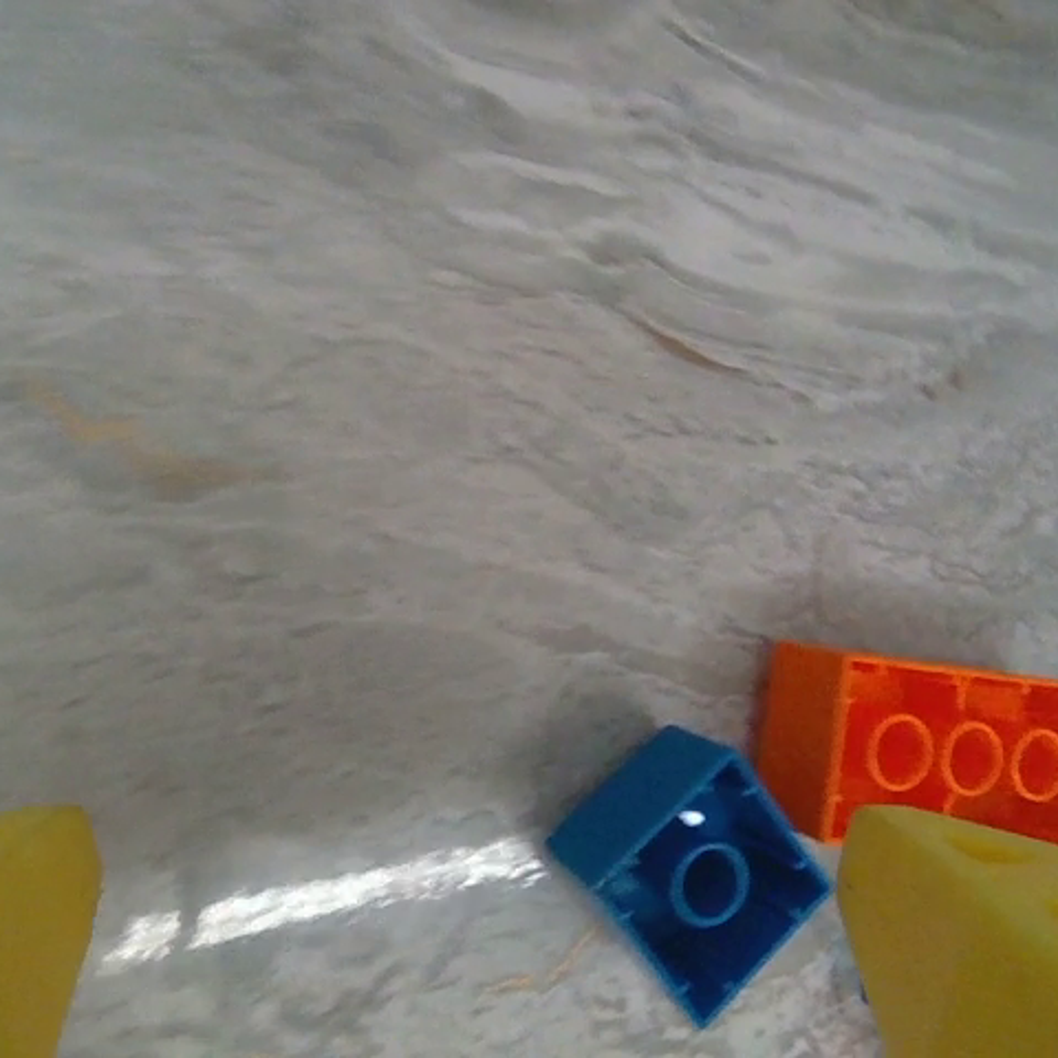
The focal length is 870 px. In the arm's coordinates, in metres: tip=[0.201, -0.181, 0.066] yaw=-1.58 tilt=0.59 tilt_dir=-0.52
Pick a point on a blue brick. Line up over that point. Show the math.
Blue brick: at (691, 871)
Where the gripper would land: (370, 762)
Gap right in the picture ≈ 0.053 m
Gap up in the picture ≈ -0.021 m
Picture right, in the arm's axes = (cos(yaw), sin(yaw)) = (cos(-1.58), sin(-1.58)) = (-0.009, -1.000)
Picture up, in the arm's axes = (-sin(yaw), cos(yaw)) = (1.000, -0.009)
Move = gap right * picture right + gap up * picture up = 0.053 * (-0.009, -1.000) + (-0.021) * (1.000, -0.009) = (-0.021, -0.053) m
Goal = tip + move = (0.201, -0.181) + (-0.021, -0.053) = (0.180, -0.234) m
Distance to move = sqrt((-0.021)^2 + (-0.053)^2) = 0.057 m
Lined up before the move (within 0.02 m)? 0.057 >= 0.02, so no
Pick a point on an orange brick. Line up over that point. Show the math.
Orange brick: at (942, 746)
Where the gripper would land: (370, 762)
Gap right in the picture ≈ 0.097 m
Gap up in the picture ≈ 0.001 m
Picture right, in the arm's axes = (cos(yaw), sin(yaw)) = (cos(-1.58), sin(-1.58)) = (-0.009, -1.000)
Picture up, in the arm's axes = (-sin(yaw), cos(yaw)) = (1.000, -0.009)
Move = gap right * picture right + gap up * picture up = 0.097 * (-0.009, -1.000) + 0.001 * (1.000, -0.009) = (0.000, -0.097) m
Goal = tip + move = (0.201, -0.181) + (0.000, -0.097) = (0.201, -0.278) m
Distance to move = sqrt(0.000^2 + (-0.097)^2) = 0.097 m
Lined up before the move (within 0.02 m)? 0.097 >= 0.02, so no
